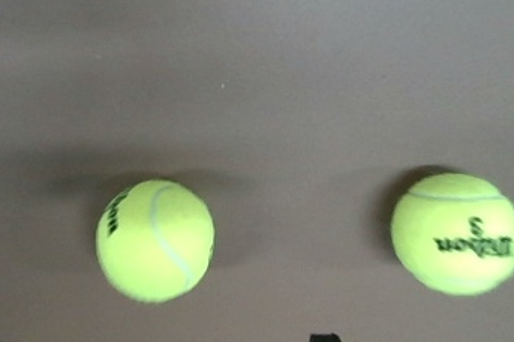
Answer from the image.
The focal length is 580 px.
Does the ball at (155, 230) surpass 80 mm in width?
(a) No (b) Yes
Answer:
(a) No
Need depth of the black logo at (481, 245) from the camera.
(a) 462 mm (b) 300 mm
Answer:
(b) 300 mm
